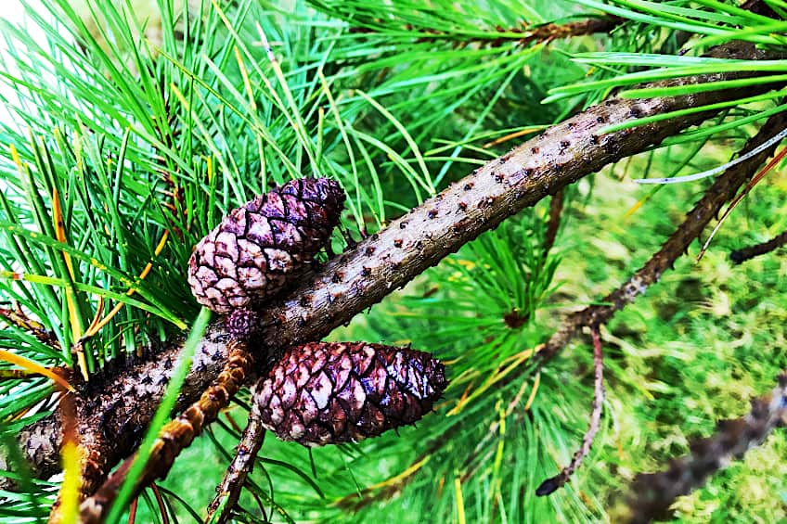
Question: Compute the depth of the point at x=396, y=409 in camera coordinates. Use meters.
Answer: 0.239

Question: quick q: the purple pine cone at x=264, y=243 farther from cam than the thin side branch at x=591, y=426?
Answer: Nope.

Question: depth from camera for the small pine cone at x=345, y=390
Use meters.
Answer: 0.238

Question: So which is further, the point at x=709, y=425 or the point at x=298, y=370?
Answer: point at x=709, y=425

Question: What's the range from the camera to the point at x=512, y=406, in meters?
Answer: 0.390

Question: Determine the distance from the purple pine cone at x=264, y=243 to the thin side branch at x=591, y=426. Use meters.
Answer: 0.144

